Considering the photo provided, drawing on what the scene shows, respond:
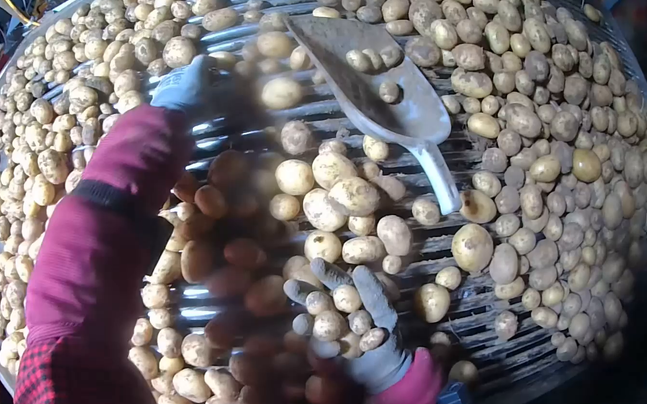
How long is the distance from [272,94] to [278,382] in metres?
0.39

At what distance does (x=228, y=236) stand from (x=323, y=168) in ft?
0.48

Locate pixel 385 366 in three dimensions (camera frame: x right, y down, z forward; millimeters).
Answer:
(73, 170, 276)

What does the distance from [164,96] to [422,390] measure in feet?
1.43

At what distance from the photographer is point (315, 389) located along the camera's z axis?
0.32m

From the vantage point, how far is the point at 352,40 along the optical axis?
415 mm

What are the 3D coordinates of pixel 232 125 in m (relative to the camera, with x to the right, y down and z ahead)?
(-0.127, -0.114, 0.407)

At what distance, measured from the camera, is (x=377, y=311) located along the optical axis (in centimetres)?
28.0

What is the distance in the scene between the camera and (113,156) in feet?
0.71

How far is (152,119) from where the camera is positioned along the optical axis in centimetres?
24.2

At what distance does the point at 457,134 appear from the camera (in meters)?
0.41

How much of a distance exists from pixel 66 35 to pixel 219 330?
0.75 meters

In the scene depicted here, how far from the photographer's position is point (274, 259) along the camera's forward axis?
0.37 m

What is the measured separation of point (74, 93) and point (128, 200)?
1.105ft

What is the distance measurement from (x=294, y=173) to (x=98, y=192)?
222 millimetres

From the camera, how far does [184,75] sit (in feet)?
1.02

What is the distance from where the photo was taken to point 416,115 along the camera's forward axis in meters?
0.40

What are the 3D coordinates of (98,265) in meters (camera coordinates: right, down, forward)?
(-0.165, 0.044, 0.169)
